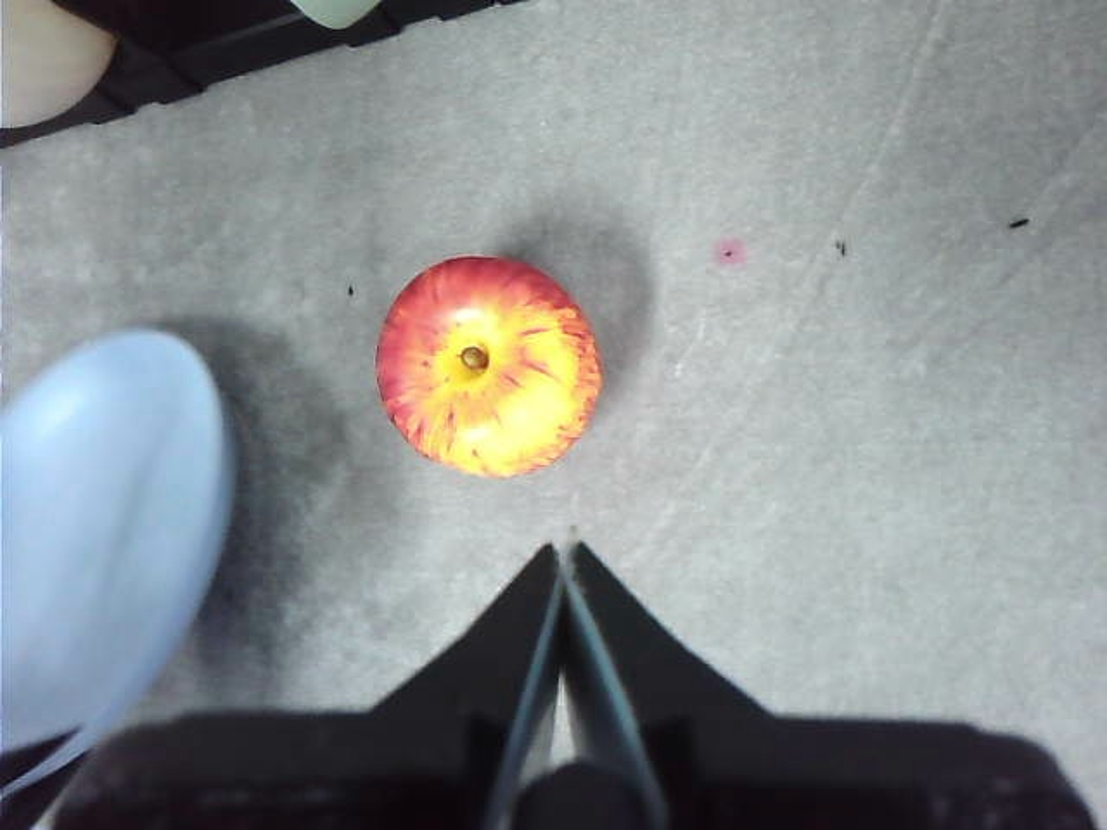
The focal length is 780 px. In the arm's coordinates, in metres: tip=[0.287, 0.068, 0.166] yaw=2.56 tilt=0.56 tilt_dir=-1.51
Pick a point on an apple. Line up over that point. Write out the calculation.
Apple: at (488, 367)
Where the gripper would land: (717, 513)
Gap right in the picture ≈ -0.062 m
Gap up in the picture ≈ 0.048 m
Picture right, in the arm's axes = (cos(yaw), sin(yaw)) = (cos(2.56), sin(2.56)) = (-0.836, 0.549)
Picture up, in the arm's axes = (-sin(yaw), cos(yaw)) = (-0.549, -0.836)
Move = gap right × picture right + gap up × picture up = -0.062 × (-0.836, 0.549) + 0.048 × (-0.549, -0.836) = (0.025, -0.074) m
Target = tip + move = (0.287, 0.068) + (0.025, -0.074) = (0.312, -0.006) m
Distance to move = √(0.025² + (-0.074)²) = 0.078 m
Lined up before the move (within 0.02 m)? 0.078 ≥ 0.02, so no
